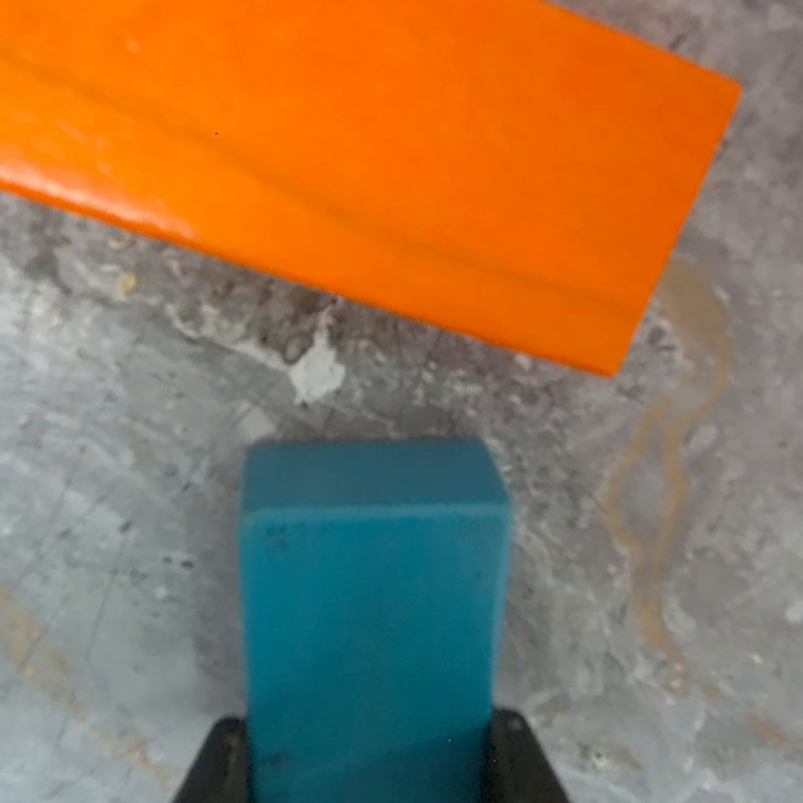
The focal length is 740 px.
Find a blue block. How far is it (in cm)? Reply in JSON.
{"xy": [374, 527], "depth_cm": 7.4}
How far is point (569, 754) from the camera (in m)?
0.106
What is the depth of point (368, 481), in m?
0.078
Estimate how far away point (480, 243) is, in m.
0.069
